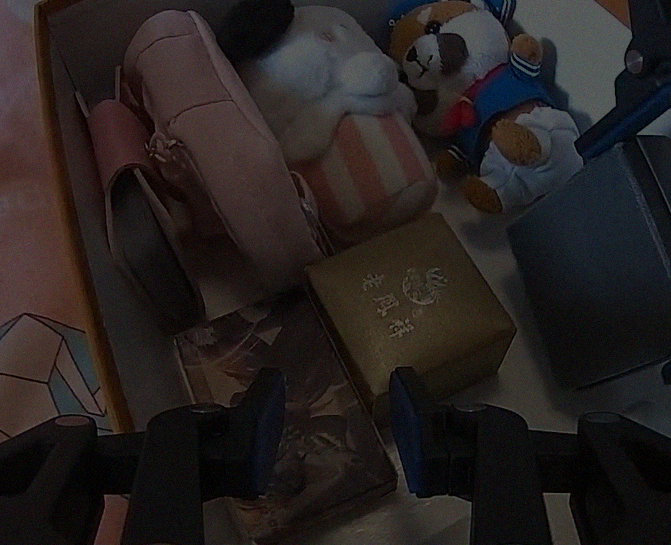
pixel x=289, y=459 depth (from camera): 209 mm.
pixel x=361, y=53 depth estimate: 240 mm.
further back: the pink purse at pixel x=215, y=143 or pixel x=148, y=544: The pink purse at pixel x=215, y=143.
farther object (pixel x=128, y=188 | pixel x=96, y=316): Pixel x=128, y=188.
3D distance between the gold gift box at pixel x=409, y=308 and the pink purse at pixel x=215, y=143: 90 mm.
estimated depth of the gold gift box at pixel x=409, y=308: 213 mm.
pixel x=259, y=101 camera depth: 239 mm.
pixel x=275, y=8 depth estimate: 234 mm.
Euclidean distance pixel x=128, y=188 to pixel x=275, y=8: 96 mm.
